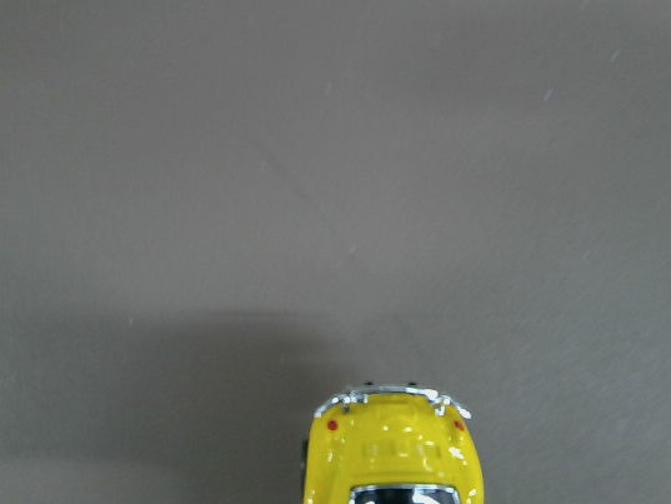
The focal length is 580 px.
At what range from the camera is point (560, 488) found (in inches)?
8.73

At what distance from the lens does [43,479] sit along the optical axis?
21.0cm

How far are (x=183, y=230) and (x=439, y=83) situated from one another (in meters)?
0.111

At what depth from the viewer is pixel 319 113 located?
0.213m

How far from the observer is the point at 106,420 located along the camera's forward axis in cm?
21.2

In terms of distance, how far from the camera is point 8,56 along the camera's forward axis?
205 millimetres

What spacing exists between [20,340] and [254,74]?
12.8 cm

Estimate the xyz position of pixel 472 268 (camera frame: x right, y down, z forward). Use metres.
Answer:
(0.052, 0.006, 0.218)

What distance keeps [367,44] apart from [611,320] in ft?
0.467

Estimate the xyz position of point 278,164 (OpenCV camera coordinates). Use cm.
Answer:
(-2.1, -3.2, 21.2)

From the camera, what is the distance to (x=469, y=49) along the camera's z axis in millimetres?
220

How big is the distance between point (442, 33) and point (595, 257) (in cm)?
10.5

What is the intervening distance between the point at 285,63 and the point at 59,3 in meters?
0.084

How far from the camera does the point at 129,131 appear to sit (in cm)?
20.8

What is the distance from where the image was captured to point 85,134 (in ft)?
0.683

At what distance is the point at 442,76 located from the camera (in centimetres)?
21.8

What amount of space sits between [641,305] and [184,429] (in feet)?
0.596

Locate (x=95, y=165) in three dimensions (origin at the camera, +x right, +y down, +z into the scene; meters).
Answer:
(-0.087, -0.031, 0.208)
